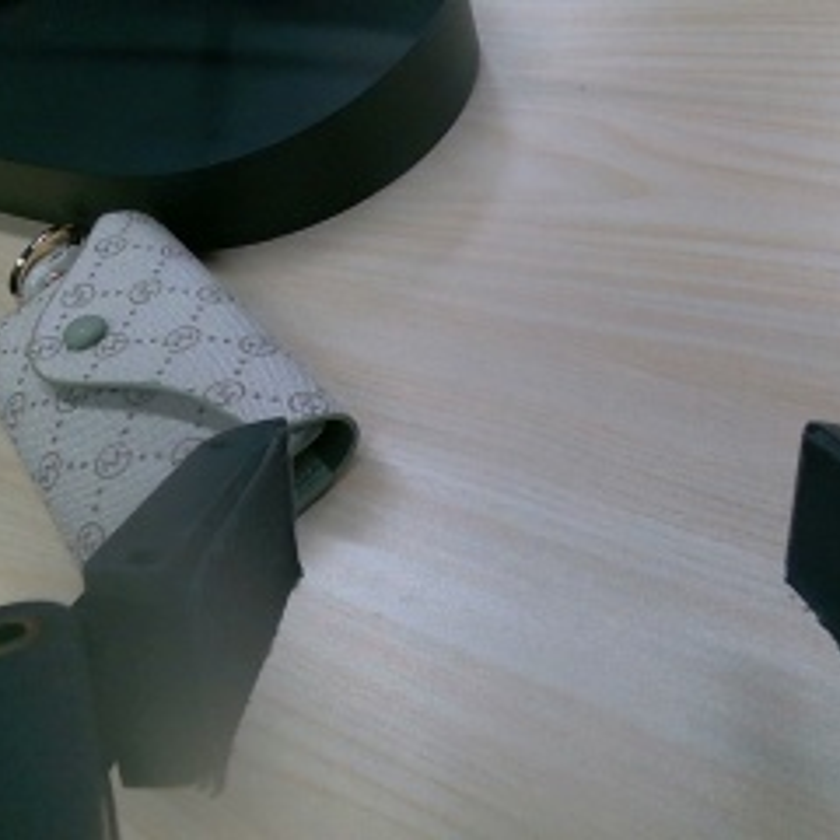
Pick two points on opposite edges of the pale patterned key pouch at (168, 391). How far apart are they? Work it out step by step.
Physical size ≈ 6.0 cm
Endpoints: (51, 505), (244, 317)
Apparent size = √((244 - 51)² + (505 - 317)²) = 269 px
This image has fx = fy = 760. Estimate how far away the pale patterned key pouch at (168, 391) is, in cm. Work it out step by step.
Distance = focal length × physical size / apparent size = 760 × 6.0 / 269 = 17.0 cm
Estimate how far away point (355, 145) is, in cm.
21.6
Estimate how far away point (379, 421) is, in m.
0.18
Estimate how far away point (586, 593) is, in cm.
15.1
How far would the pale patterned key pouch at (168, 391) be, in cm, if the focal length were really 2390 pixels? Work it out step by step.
Distance = focal length × physical size / apparent size = 2390 × 6.0 / 269 = 53.3 cm
